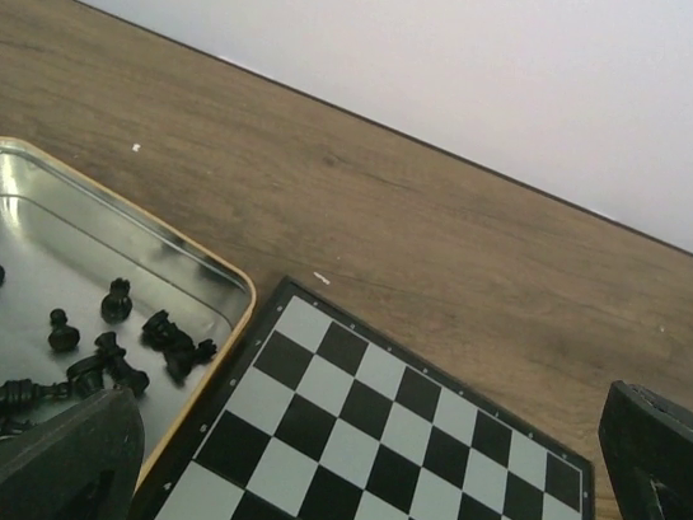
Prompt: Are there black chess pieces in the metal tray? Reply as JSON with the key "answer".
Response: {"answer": "yes"}

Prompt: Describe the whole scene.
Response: A black-and-white checkered board lies on a brown wood-grain surface, with no pieces on it. To its left is a shiny metal tray holding several black chess pieces, mostly lying in a loose group. Dark gripper fingers show at the lower left and right edges, and a plain pale area fills the top right.

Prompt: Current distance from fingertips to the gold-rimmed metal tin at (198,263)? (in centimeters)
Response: Close to 23.8 cm.

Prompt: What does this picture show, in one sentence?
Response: An empty chessboard sits on a wooden surface beside a metal tray of black chess pieces, seen between two dark gripper fingers.

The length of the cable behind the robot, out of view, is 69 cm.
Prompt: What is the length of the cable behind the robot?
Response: 69 cm

